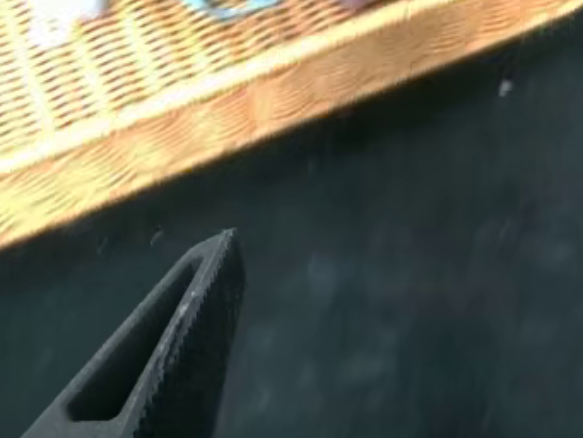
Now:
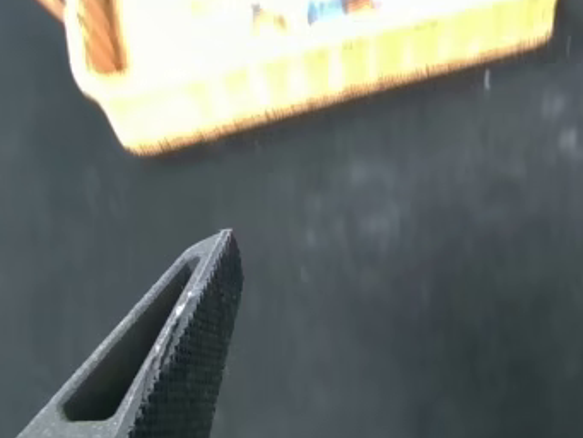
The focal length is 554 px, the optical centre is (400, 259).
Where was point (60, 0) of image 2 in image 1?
out of view
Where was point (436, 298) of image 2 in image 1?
out of view
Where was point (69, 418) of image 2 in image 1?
on the gripper
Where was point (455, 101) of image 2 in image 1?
[459, 127]
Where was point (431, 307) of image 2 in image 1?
out of view
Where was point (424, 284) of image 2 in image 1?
out of view
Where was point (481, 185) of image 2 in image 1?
[509, 281]
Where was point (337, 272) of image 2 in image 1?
out of view
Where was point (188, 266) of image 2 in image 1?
on the gripper
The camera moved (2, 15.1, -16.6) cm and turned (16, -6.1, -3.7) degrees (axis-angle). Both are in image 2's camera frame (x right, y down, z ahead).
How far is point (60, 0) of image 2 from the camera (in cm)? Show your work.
Match in image 1: out of view, so can't triangulate
Depth ~ 42.4 cm
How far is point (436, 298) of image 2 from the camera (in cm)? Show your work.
Match in image 1: out of view, so can't triangulate
Depth ~ 38.7 cm
